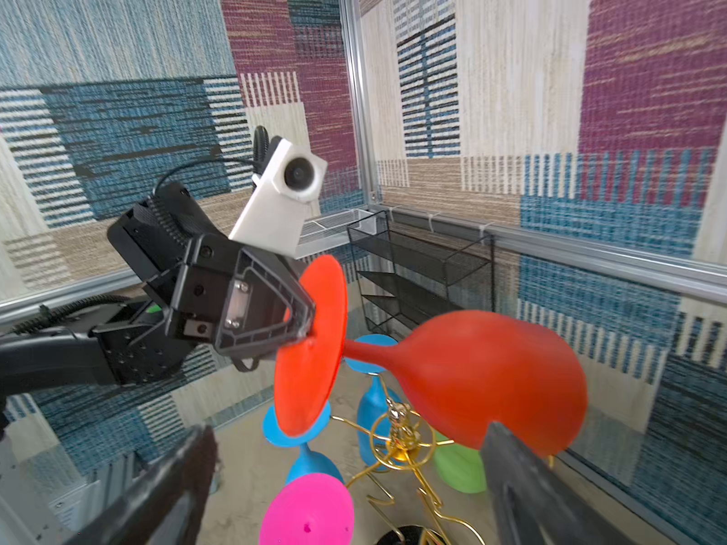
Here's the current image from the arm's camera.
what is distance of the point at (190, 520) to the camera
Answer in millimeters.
80

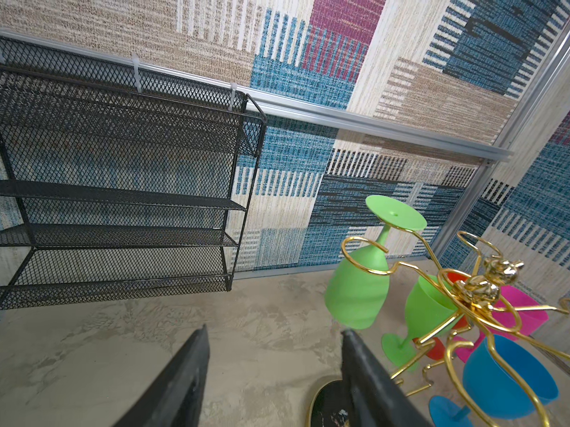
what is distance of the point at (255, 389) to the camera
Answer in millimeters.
389

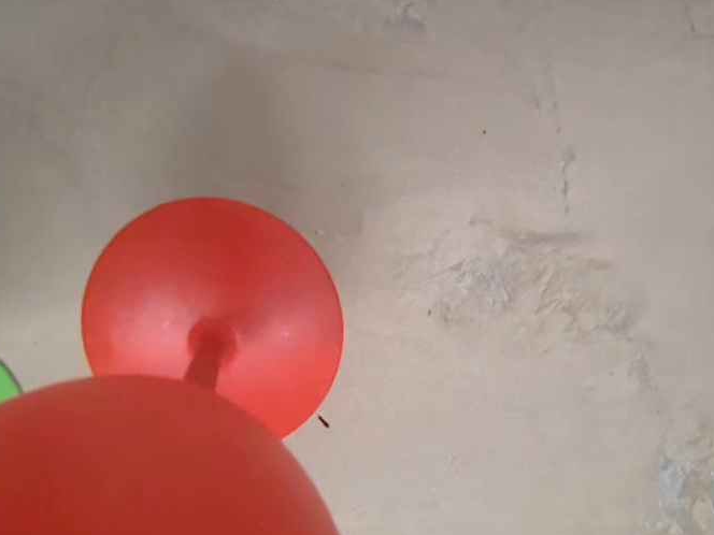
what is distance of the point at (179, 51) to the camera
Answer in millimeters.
281

